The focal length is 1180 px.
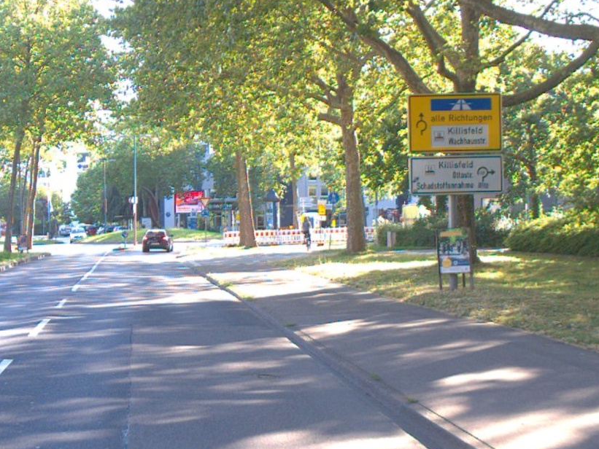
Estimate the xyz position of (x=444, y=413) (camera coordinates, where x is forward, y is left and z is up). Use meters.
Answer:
(9.52, -1.14, -1.43)

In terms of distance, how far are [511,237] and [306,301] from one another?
2686 centimetres

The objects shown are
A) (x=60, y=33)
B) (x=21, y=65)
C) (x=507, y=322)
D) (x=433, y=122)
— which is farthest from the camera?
(x=21, y=65)

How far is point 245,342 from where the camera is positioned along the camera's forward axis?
1609 centimetres

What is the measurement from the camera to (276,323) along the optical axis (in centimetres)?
1961

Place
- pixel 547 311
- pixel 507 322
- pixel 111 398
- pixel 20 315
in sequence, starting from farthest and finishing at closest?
pixel 20 315
pixel 547 311
pixel 507 322
pixel 111 398

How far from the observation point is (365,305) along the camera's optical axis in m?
22.4

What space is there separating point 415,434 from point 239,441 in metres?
1.40

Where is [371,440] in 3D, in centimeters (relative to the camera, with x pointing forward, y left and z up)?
(875, -52, -151)

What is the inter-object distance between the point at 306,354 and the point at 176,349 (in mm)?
1633

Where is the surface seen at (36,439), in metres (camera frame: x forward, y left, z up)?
(8.16, 1.85, -1.45)

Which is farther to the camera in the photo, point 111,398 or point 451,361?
point 451,361

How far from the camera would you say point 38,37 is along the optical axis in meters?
59.5

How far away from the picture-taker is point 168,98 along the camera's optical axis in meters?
44.4

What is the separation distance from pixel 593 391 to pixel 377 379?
211 cm

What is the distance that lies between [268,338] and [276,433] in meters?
7.72

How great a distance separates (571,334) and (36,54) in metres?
55.6

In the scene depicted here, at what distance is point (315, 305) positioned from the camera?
75.5 ft

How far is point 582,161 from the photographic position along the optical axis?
45641 millimetres

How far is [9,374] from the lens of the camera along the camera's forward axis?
1175 cm

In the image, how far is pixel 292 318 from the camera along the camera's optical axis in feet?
64.1

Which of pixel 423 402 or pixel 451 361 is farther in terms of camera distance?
pixel 451 361

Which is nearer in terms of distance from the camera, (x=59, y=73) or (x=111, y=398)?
(x=111, y=398)
